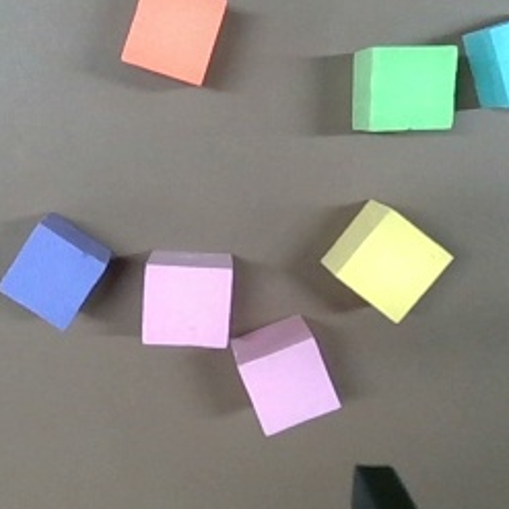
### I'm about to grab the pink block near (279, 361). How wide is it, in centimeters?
5.9 cm.

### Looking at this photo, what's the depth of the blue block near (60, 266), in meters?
0.582 m.

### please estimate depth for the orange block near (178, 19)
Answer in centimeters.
56.0 cm.

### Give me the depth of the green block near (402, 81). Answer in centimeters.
56.3 cm.

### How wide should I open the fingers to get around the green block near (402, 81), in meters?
0.071 m.

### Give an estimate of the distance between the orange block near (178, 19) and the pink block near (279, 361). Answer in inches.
10.1 in.

